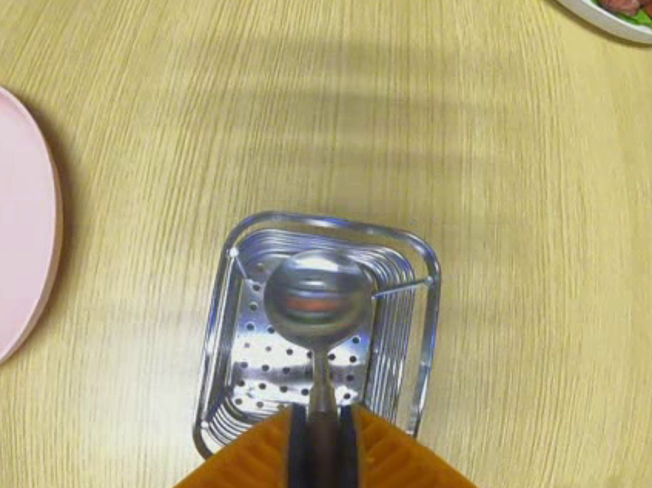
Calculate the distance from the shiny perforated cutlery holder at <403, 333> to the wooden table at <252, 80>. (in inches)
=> 7.1in
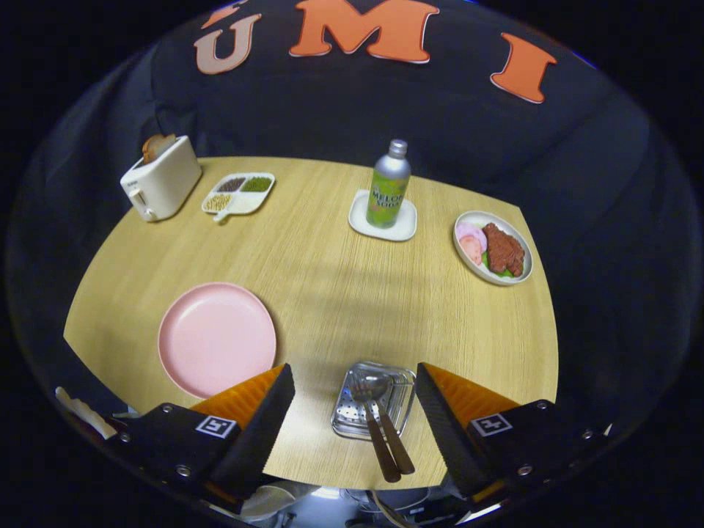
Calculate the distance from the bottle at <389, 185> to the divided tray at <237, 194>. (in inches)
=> 12.9in
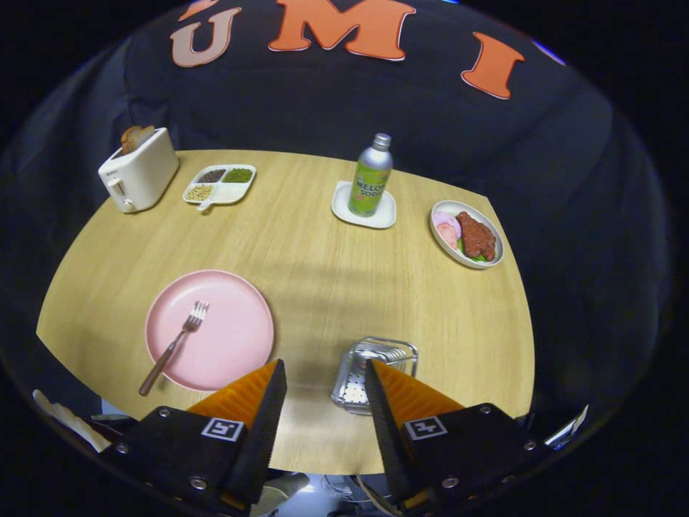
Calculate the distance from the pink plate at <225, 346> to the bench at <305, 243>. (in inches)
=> 9.2in
